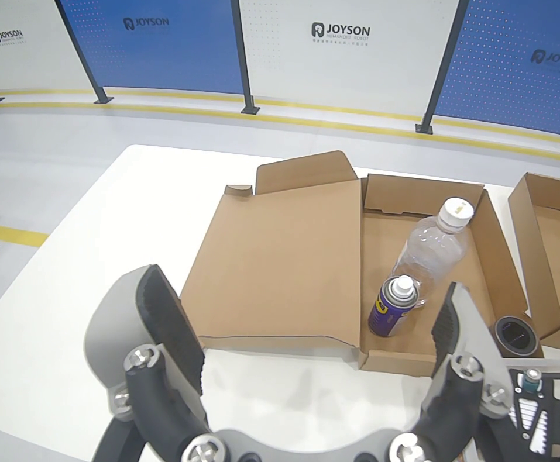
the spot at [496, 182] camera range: 181 centimeters
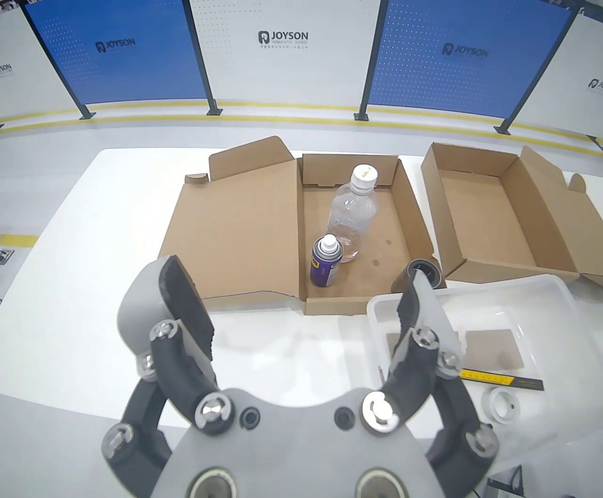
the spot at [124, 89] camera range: 212 centimeters
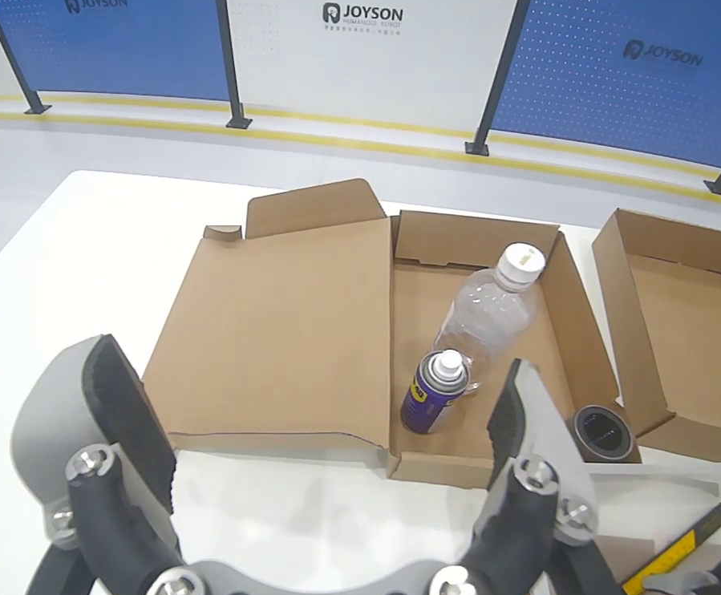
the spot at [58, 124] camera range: 240 centimeters
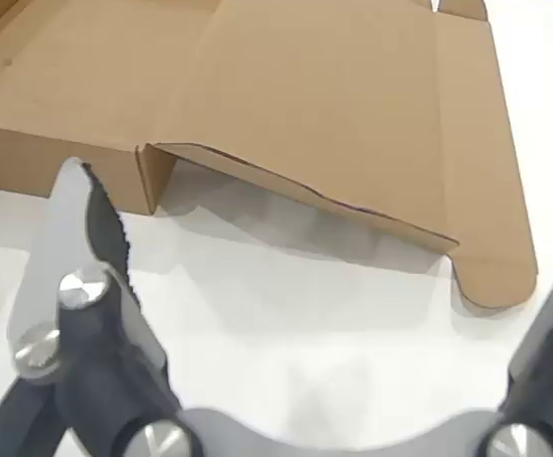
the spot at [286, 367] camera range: 28 centimeters
